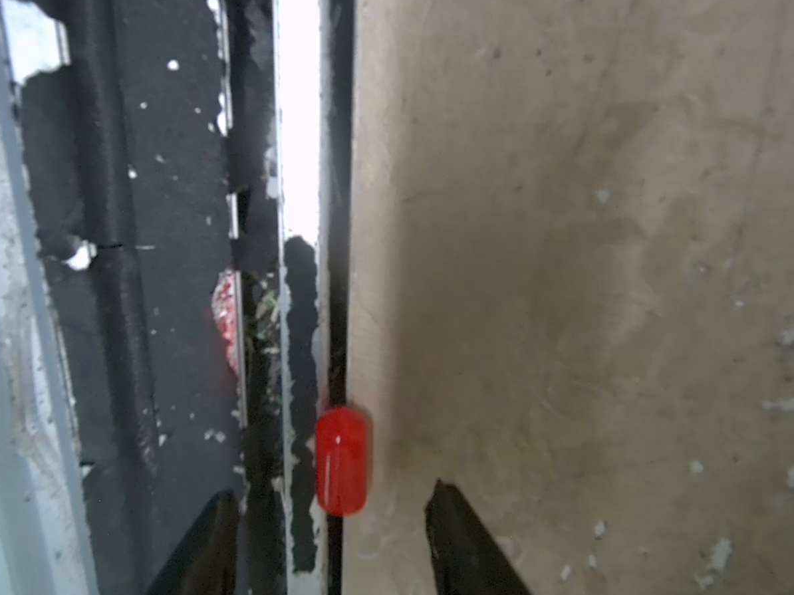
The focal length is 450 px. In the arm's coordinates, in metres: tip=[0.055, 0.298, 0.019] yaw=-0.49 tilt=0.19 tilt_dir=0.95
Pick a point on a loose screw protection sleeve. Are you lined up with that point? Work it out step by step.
Loose screw protection sleeve: pixel (341, 460)
Where the gripper would land: (336, 487)
Gap right in the image ≈ 0.001 m
Gap up in the image ≈ 0.006 m
Image right, in the arm's axes = (cos(yaw), sin(yaw)) = (cos(-0.49), sin(-0.49)) = (0.882, -0.471)
Image up, in the arm's axes = (-sin(yaw), cos(yaw)) = (0.471, 0.882)
Move = gap right * image right + gap up * image up = 0.001 * (0.882, -0.471) + 0.006 * (0.471, 0.882) = (0.004, 0.005) m
New position = tip + move = (0.055, 0.298) + (0.004, 0.005) = (0.059, 0.303) m
Distance to move = sqrt(0.004^2 + 0.005^2) = 0.006 m
Lined up (within 0.02 m)? 0.006 < 0.02, so yes
